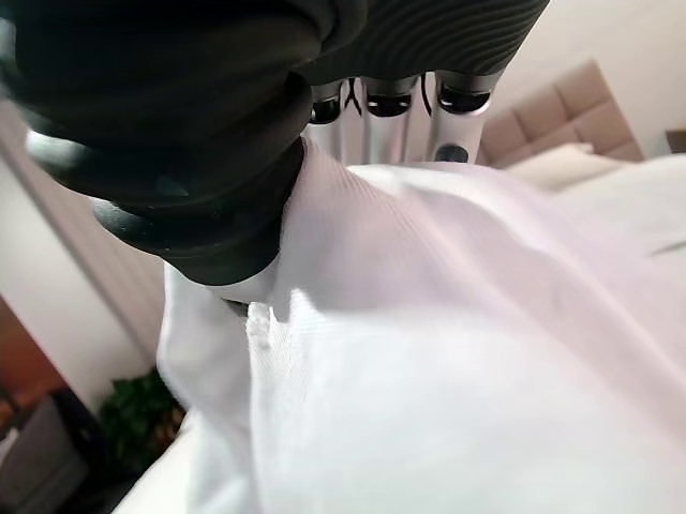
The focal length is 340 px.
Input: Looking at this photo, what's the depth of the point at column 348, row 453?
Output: 75 mm
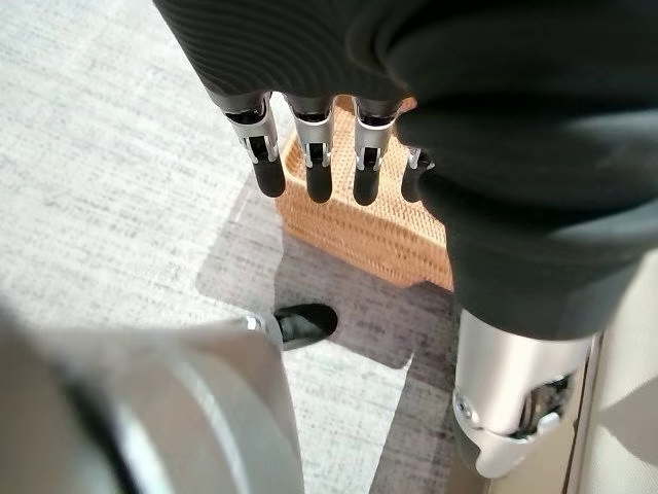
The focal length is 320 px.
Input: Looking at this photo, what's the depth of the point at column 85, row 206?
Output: 524 mm
